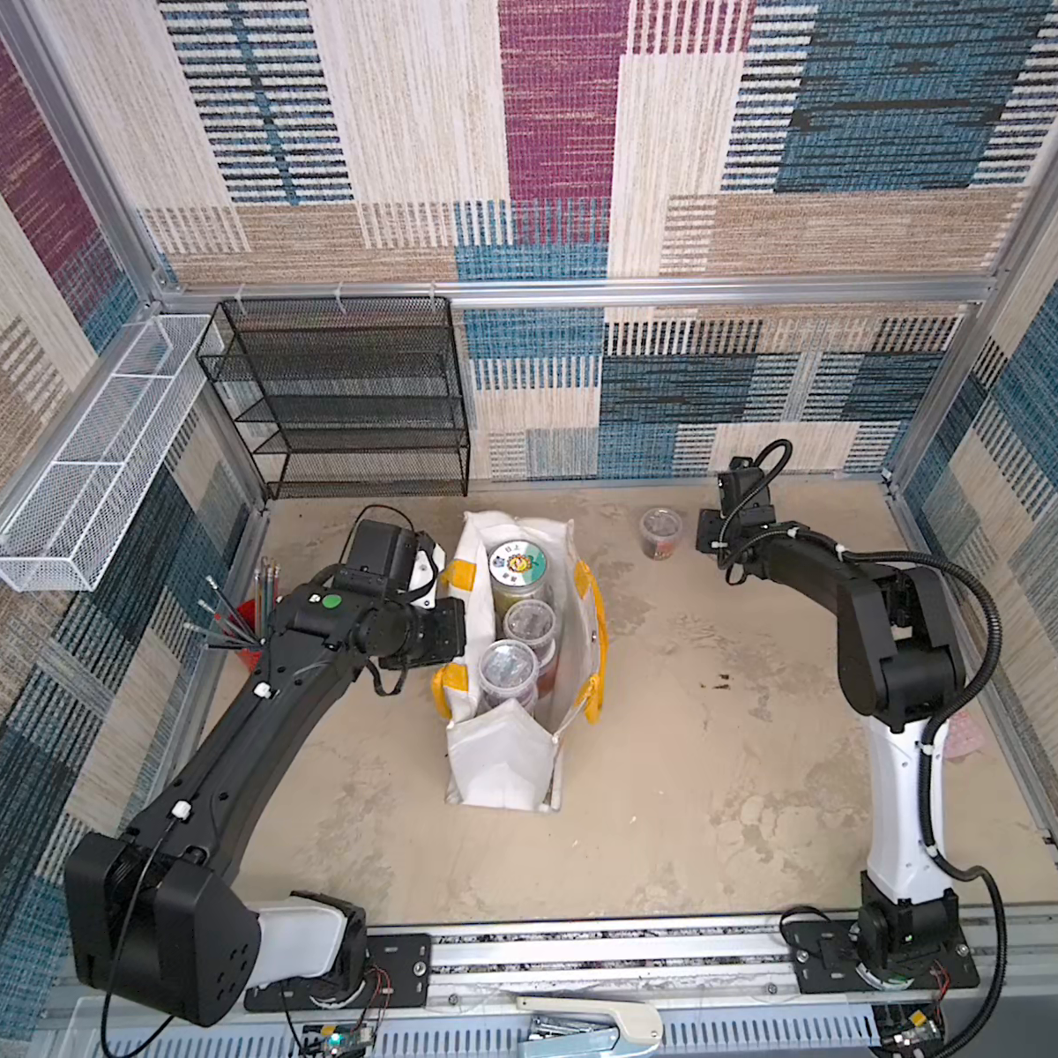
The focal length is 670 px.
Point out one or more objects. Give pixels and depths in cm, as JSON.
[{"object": "clear plastic seed jar", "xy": [661, 527], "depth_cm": 111.1}, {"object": "black wire mesh shelf", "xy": [329, 397], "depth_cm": 112.2}]
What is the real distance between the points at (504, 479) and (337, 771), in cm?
59.4
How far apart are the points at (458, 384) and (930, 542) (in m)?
0.863
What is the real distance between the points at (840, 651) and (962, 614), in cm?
59.8
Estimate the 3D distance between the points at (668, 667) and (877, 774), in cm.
38.0
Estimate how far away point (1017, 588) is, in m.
0.967
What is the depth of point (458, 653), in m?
0.698
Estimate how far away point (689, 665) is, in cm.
99.0
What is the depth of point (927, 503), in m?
1.192
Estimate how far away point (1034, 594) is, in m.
0.931
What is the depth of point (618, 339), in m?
1.053
